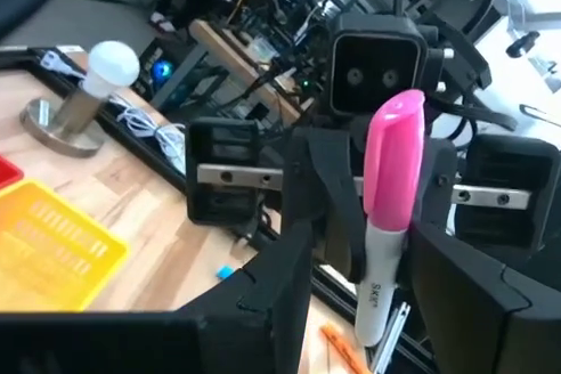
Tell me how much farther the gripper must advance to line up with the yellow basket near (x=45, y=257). About 20.6cm
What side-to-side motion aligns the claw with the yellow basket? 28.4cm left
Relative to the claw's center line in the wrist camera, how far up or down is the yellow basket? 13.8cm down
